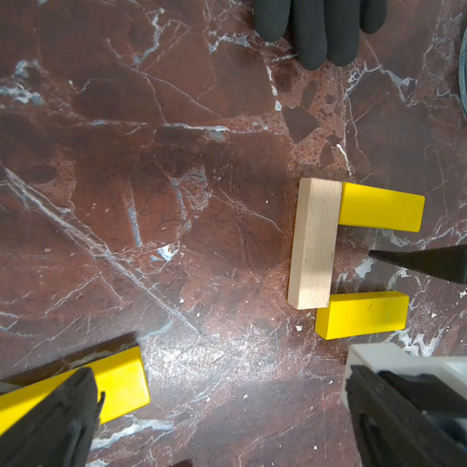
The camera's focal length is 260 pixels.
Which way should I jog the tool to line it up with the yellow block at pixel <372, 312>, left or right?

Right.

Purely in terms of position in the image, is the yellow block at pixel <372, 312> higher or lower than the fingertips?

Higher.

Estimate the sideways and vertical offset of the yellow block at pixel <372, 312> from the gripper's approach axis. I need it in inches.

Right 5.0in, down 2.6in.

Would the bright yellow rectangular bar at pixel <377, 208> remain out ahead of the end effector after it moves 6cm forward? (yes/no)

Yes.

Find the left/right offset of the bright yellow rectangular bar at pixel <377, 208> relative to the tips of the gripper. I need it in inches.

Right 4.8in.

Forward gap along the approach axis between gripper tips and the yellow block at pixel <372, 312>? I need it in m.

0.105m.

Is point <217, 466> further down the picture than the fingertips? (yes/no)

Yes.

